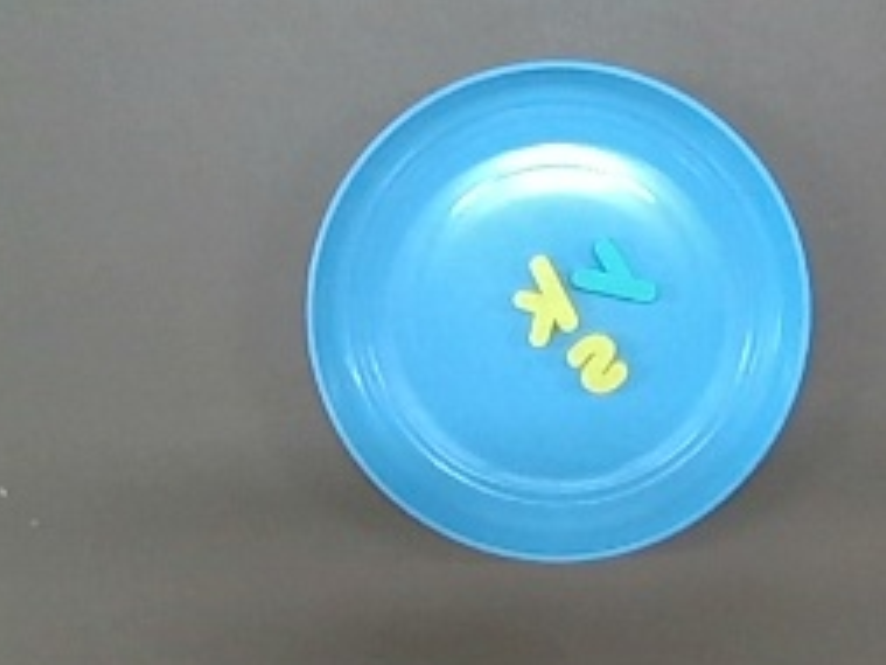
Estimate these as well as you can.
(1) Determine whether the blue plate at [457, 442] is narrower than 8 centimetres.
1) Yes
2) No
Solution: 2
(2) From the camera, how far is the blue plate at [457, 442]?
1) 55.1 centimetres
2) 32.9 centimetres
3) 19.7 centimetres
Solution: 1
